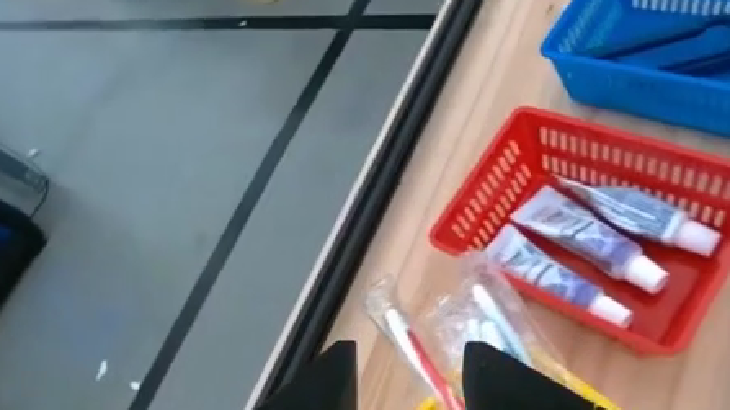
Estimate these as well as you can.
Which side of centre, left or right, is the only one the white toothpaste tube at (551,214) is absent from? Left.
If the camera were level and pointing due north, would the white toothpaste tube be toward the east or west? East.
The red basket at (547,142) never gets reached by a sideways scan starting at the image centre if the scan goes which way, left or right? Left.
